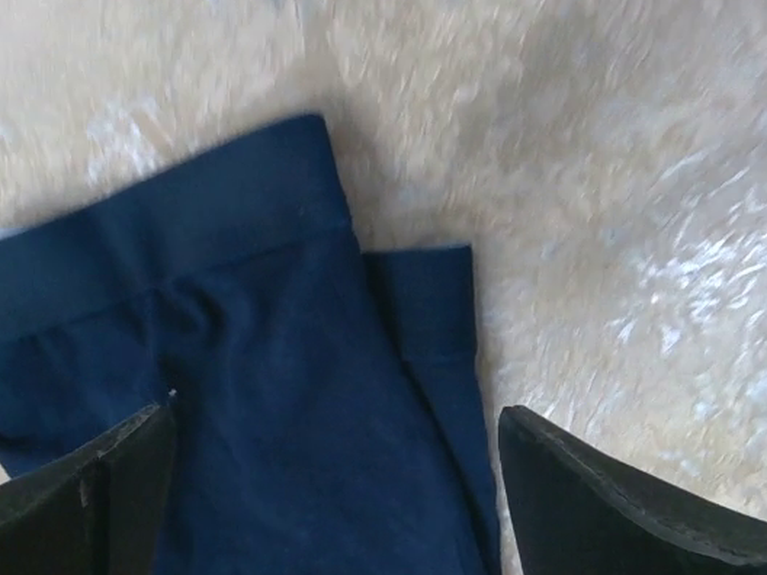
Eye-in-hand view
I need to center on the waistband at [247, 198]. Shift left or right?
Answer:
I'd say left.
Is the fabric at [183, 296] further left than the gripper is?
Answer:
yes
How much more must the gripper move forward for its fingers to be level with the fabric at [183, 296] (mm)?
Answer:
It's 51mm.
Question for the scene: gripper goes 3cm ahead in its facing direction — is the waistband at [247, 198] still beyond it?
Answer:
yes
